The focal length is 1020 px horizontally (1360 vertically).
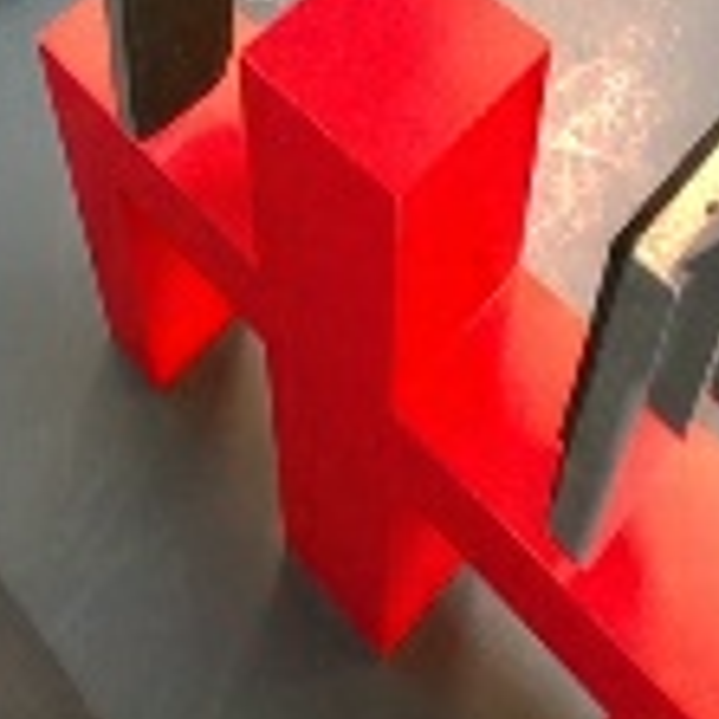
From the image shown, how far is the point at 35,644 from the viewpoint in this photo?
198 mm

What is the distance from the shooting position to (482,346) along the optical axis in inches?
6.19

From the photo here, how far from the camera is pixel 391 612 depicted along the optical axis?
0.633ft

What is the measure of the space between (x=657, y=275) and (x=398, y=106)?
0.04m

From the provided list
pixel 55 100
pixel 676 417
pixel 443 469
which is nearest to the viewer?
pixel 676 417

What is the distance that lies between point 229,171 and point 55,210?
105 millimetres

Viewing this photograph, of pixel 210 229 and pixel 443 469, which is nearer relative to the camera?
pixel 443 469

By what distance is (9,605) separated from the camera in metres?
0.20

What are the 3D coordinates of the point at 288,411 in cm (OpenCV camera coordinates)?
(-1.3, 0.7, 18.3)

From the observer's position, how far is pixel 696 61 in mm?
286

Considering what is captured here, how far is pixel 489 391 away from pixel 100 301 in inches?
4.98

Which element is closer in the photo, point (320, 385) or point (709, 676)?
point (709, 676)

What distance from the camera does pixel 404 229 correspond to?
131 mm

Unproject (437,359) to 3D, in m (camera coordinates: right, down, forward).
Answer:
(0.012, 0.000, 0.156)

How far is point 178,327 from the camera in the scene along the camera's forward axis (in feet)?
0.75

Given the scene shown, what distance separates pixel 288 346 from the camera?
17.0cm

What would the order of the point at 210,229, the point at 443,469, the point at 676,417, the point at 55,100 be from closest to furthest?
the point at 676,417 < the point at 443,469 < the point at 210,229 < the point at 55,100

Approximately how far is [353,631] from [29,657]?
0.07m

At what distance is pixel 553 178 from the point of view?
26.6 centimetres

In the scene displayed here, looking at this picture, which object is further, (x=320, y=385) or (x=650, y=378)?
(x=320, y=385)

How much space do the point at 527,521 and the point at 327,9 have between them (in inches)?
2.36

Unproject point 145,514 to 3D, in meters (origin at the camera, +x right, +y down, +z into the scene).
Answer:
(-0.047, 0.026, 0.220)
